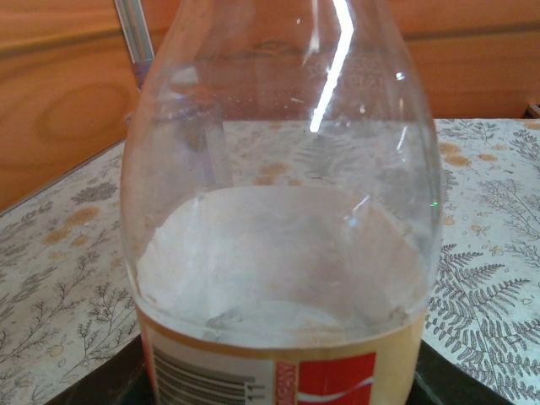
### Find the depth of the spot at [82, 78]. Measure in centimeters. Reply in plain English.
It's about 59.3 centimeters away.

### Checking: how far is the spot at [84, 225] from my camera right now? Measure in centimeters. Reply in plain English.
The depth is 38.7 centimeters.

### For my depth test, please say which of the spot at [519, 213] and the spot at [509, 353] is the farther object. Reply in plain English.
The spot at [519, 213] sits farther back.

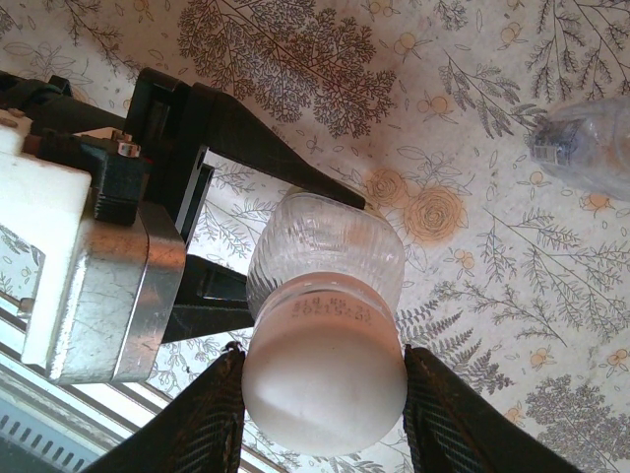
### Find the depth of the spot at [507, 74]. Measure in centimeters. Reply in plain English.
It's about 25.8 centimeters away.

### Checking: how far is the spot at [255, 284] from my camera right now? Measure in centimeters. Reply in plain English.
The depth is 15.0 centimeters.

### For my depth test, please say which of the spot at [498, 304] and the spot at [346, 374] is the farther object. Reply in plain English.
The spot at [498, 304] sits farther back.

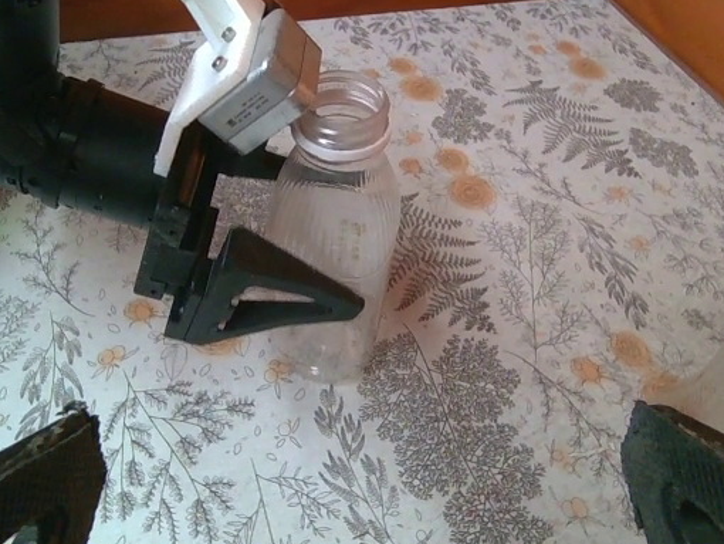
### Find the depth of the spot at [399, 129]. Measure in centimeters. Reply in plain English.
It's about 51.3 centimeters away.

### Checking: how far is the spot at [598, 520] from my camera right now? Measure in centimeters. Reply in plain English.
The depth is 31.9 centimeters.

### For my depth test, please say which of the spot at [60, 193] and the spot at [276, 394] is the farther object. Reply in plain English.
The spot at [276, 394] sits farther back.

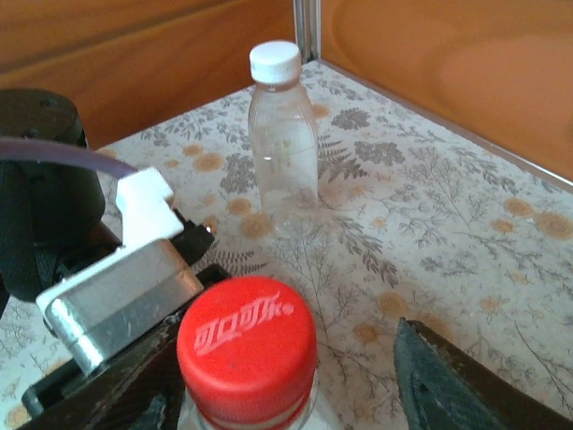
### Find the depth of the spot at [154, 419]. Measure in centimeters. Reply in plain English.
It's about 7.9 centimeters away.

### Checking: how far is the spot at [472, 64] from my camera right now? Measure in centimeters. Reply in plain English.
The depth is 50.5 centimeters.

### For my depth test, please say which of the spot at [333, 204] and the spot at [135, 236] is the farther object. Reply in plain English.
The spot at [333, 204] sits farther back.

